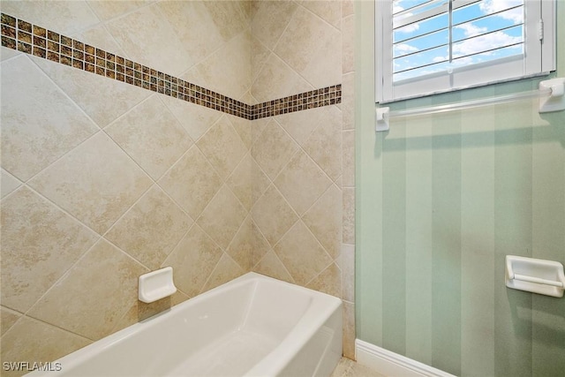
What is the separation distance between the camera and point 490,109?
96 centimetres

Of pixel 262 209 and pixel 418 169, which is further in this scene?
pixel 262 209

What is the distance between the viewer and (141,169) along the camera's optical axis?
110 centimetres

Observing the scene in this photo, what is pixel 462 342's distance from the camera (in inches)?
40.7

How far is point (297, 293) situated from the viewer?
1422 mm

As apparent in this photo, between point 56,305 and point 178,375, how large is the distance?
614 mm

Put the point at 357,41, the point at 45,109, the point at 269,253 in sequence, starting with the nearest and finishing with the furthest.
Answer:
the point at 45,109 → the point at 357,41 → the point at 269,253

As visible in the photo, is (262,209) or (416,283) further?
(262,209)

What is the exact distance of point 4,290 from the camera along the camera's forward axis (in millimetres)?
765

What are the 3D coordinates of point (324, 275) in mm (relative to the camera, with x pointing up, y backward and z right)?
(-527, -1399, 253)

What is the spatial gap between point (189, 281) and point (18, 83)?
43.0 inches

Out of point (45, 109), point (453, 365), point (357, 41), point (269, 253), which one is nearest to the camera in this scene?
point (45, 109)

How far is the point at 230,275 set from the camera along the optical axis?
1581 millimetres

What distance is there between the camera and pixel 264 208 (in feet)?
5.46

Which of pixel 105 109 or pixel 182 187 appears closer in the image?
pixel 105 109

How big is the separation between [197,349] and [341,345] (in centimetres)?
79

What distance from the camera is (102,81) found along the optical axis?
979mm

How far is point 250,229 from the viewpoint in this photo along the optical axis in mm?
1732

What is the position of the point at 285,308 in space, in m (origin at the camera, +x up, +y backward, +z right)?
(-0.74, -1.43, 0.02)

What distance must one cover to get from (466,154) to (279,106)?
1070 mm

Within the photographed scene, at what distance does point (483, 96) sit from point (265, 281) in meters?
1.52

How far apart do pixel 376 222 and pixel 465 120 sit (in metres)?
0.61

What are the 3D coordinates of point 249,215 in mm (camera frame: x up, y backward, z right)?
(-203, -1722, -246)
